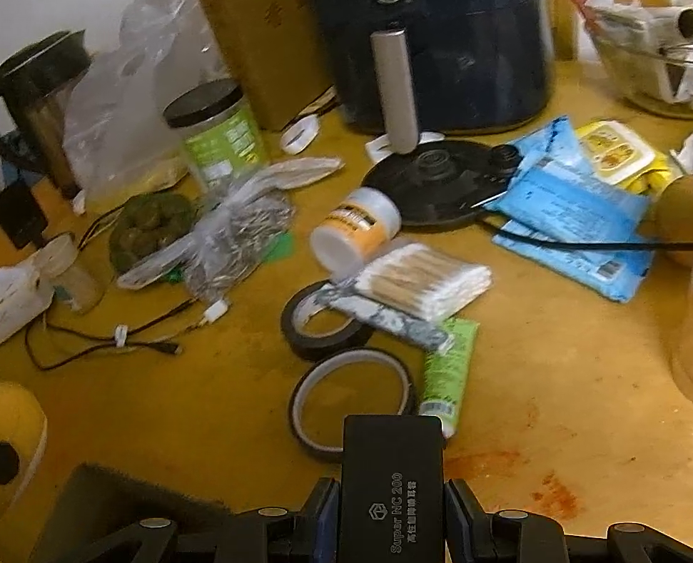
What's the straight distance from the black earphone box located at <390, 523> over to point <519, 127>? Roughly is fine.
528 millimetres
Find the distance between the black earphone box located at <390, 523> and the camera. Roughly is fine.
116 millimetres
How far into the scene is point <646, 509>, counting from the camera? Roughly is fine.
246 millimetres
Please report the distance between the lens and point <521, 223>. Roughly is fine.
425 millimetres
At what distance from the camera does point <70, 196> appear? Roughly is fine.
777 millimetres
Is point <562, 267> more remote from the camera than point <519, 127>? Return a boolean.
False
